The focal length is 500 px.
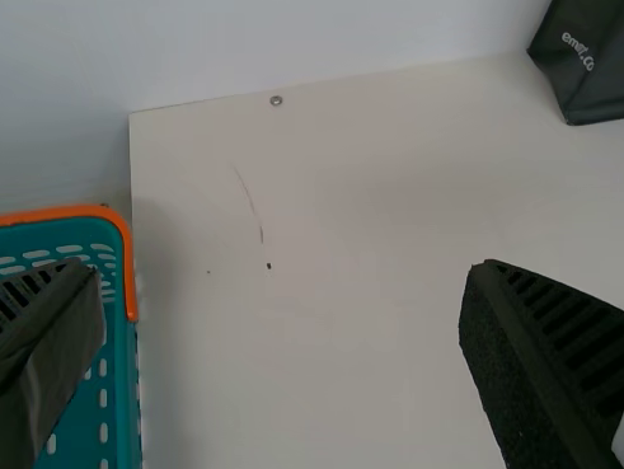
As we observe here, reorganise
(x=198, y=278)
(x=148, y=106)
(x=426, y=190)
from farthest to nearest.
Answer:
1. (x=148, y=106)
2. (x=426, y=190)
3. (x=198, y=278)

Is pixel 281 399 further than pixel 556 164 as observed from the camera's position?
No

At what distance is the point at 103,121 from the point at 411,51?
0.364 meters

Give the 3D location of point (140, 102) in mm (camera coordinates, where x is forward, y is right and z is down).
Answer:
(553, -192, -148)

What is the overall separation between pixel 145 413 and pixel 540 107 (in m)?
0.523

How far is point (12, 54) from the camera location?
467 mm

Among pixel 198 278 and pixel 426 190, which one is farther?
pixel 426 190

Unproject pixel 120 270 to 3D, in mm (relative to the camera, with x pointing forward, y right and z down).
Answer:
(411, -159, 29)

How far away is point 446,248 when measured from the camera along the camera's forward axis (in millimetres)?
485

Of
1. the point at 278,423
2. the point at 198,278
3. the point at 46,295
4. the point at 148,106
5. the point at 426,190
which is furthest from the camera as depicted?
the point at 148,106

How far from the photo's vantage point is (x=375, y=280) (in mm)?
470

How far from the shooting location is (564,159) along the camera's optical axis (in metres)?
0.532

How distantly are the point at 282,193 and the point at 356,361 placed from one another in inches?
7.34

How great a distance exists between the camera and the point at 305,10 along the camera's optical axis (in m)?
0.497

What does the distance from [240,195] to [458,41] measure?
313 millimetres

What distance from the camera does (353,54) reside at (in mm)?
559

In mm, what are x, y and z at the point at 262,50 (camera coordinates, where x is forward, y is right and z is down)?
(528, -53, -197)

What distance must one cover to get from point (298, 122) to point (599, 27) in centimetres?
32.4

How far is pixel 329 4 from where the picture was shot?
19.52 inches

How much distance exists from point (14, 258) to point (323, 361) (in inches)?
12.75

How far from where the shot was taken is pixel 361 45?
1.804ft

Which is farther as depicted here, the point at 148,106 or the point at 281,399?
the point at 148,106

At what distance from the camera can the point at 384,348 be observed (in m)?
0.440
